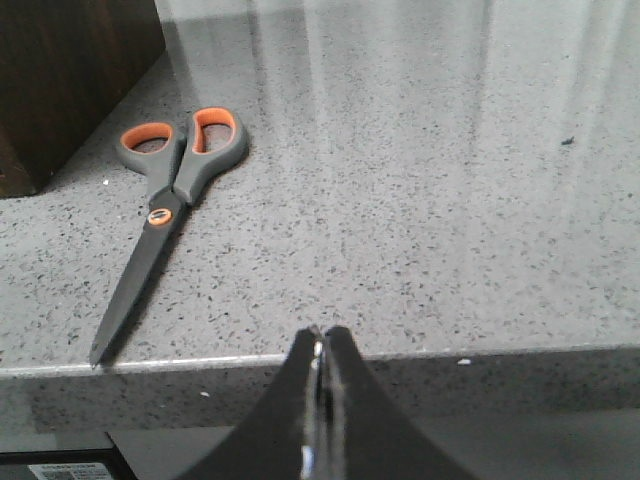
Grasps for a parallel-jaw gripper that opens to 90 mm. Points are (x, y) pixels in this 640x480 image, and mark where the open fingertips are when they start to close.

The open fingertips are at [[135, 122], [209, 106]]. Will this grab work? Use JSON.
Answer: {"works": false, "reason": "misses"}

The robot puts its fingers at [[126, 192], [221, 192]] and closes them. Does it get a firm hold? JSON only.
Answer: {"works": true}

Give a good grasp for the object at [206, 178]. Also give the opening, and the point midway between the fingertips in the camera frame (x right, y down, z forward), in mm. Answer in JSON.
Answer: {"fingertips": [[127, 211], [228, 189]], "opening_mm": 51, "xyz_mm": [-74, -15, 252]}

